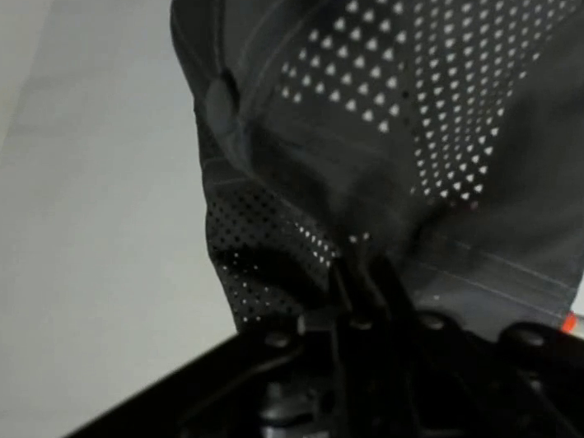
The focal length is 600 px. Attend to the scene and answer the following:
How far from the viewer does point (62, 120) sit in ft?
3.955

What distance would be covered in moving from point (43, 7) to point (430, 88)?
141.5 cm

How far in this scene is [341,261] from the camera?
167mm

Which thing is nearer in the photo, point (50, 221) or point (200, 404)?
point (200, 404)

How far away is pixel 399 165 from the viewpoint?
0.154 m

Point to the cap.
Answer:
(516, 227)

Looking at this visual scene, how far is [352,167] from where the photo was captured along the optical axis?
15.1cm

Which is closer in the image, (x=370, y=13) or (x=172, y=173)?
(x=370, y=13)

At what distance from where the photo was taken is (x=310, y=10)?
0.143 metres

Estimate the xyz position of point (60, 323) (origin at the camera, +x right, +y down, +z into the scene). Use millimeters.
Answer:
(-398, 179, 1010)

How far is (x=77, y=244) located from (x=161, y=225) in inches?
7.86

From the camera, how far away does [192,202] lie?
3.072 feet

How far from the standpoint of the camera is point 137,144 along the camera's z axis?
41.59 inches

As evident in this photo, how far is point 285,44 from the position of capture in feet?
0.476

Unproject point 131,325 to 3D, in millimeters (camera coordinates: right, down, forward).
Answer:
(-250, 166, 921)

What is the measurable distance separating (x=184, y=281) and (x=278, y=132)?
2.519 ft

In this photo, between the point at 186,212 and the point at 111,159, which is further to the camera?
the point at 111,159

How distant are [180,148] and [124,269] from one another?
219 millimetres
